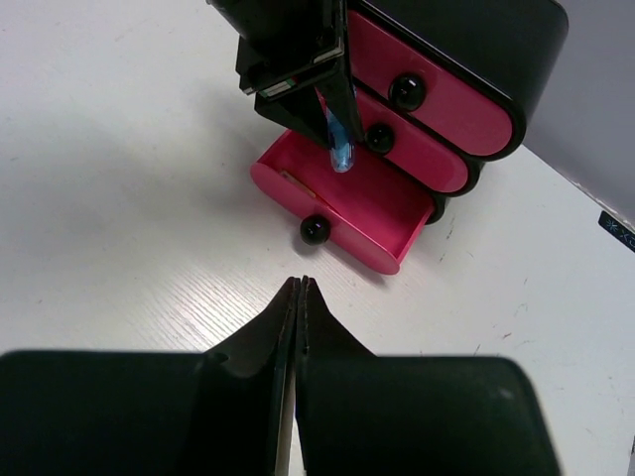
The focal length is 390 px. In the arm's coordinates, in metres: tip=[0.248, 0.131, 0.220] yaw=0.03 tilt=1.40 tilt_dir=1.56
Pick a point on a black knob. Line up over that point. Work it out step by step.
Black knob: at (407, 93)
Spot straight below the gripper: (245, 379)
Offset right in the picture ≈ 0.091 m
Offset up in the picture ≈ 0.193 m
Picture right, in the arm's axes = (cos(yaw), sin(yaw)) = (cos(0.03), sin(0.03)) = (1.000, 0.030)
Picture up, in the arm's axes = (-sin(yaw), cos(yaw)) = (-0.030, 1.000)
Move = offset right * picture right + offset up * picture up = 0.091 * (1.000, 0.030) + 0.193 * (-0.030, 1.000) = (0.085, 0.196) m
New position = tip + move = (0.248, 0.131) + (0.085, 0.196) = (0.333, 0.327) m
Length of the move = sqrt(0.085^2 + 0.196^2) = 0.214 m
Lined up before moving (within 0.02 m)? 0.214 >= 0.02, so no
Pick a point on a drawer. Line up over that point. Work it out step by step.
Drawer: at (452, 109)
Spot straight below the gripper: (245, 379)
Offset right in the picture ≈ 0.131 m
Offset up in the picture ≈ 0.189 m
Picture right, in the arm's axes = (cos(yaw), sin(yaw)) = (cos(0.03), sin(0.03)) = (1.000, 0.030)
Picture up, in the arm's axes = (-sin(yaw), cos(yaw)) = (-0.030, 1.000)
Move = offset right * picture right + offset up * picture up = 0.131 * (1.000, 0.030) + 0.189 * (-0.030, 1.000) = (0.125, 0.193) m
New position = tip + move = (0.248, 0.131) + (0.125, 0.193) = (0.373, 0.324) m
Length of the move = sqrt(0.125^2 + 0.193^2) = 0.230 m
Lined up before moving (within 0.02 m)? 0.230 >= 0.02, so no
